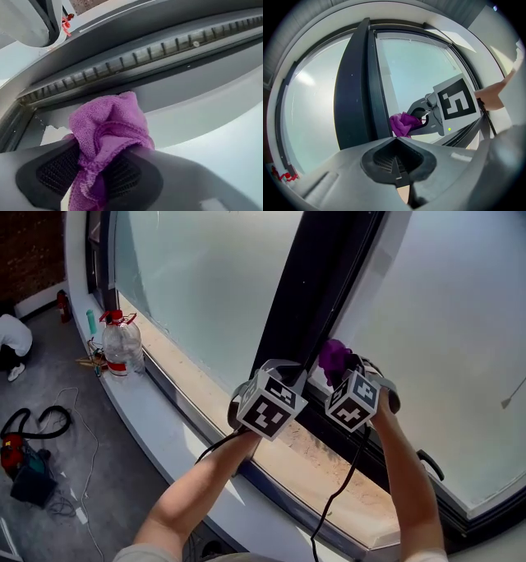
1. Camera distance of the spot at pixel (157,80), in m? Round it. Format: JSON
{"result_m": 0.11}
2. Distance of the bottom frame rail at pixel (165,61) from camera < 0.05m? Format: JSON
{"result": false}
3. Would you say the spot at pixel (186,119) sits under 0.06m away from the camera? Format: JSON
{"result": false}
